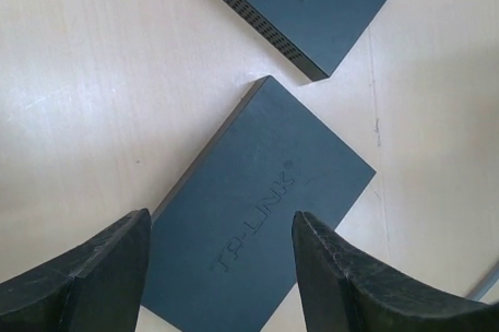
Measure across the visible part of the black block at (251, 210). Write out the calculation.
Physical span ≈ 15.4 cm
Opposite edges: (170, 321), (319, 120)
Apparent span = √((319 − 170)² + (321 − 120)²) = 250 px
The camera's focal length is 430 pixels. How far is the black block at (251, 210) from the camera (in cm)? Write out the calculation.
Distance from the camera = focal length × physical span / apparent span = 430 × 15.4 / 250 = 26.5 cm
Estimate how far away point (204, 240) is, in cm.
25.9
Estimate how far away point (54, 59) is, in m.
0.250
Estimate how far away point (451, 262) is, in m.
0.338
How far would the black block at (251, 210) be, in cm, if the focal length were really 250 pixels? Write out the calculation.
Distance from the camera = focal length × physical span / apparent span = 250 × 15.4 / 250 = 15.4 cm
